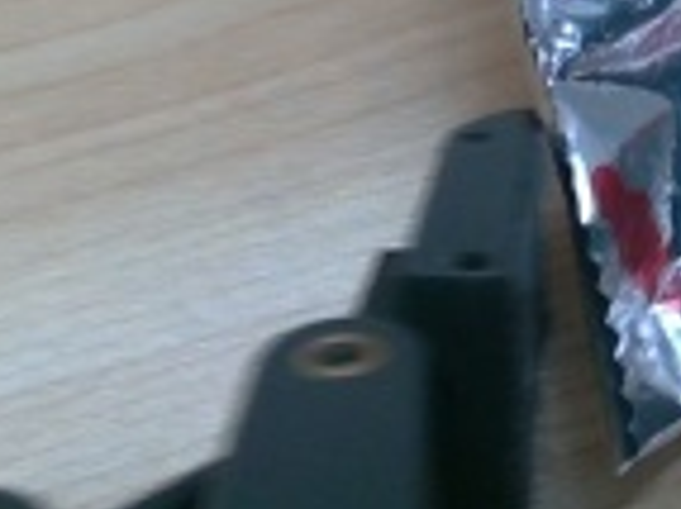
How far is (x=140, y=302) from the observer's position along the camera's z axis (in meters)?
0.117

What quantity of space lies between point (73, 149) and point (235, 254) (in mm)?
22

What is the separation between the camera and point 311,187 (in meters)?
0.120

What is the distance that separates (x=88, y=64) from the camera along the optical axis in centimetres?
12.8

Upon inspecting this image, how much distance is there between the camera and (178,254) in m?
0.119

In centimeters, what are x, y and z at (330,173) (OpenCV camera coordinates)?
(-0.1, -0.9, 12.1)

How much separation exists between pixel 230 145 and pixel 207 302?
19mm

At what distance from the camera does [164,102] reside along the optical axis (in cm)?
12.5

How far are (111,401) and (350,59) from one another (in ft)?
0.152

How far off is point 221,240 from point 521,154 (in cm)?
4.0

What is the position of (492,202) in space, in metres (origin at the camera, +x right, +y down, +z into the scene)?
(0.012, -0.004, 0.083)

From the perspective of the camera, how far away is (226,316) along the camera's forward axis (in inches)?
4.55

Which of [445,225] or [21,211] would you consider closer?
[445,225]

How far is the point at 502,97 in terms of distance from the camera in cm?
12.3

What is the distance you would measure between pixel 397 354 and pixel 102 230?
56 mm

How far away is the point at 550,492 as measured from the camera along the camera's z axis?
106 mm

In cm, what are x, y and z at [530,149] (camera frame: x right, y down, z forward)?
(1.7, -0.9, 9.1)

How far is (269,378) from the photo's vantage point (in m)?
0.072

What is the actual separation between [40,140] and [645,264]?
69 millimetres
